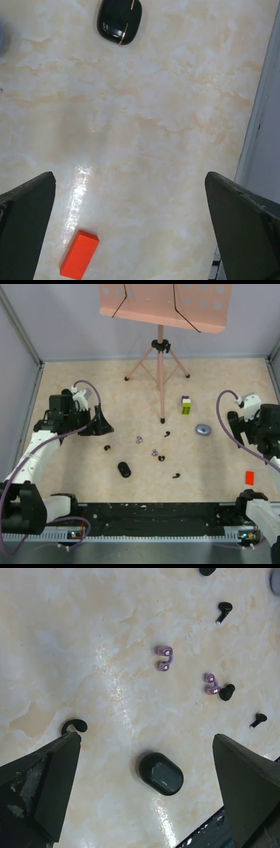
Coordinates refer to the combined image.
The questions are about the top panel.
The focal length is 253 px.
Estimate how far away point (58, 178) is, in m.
0.279
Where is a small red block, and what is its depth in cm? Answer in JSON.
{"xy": [79, 262], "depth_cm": 28.3}
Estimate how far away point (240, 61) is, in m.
0.345
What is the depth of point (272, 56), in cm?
36.6
